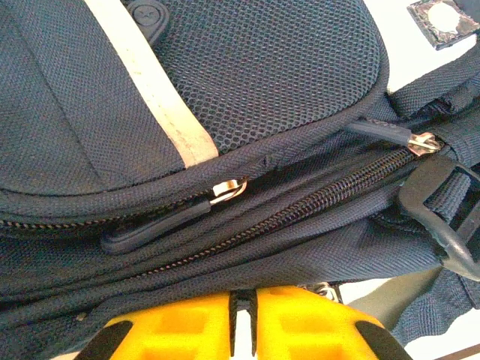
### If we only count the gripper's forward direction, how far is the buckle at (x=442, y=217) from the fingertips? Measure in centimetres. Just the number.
1.0

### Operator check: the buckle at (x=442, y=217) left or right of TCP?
right

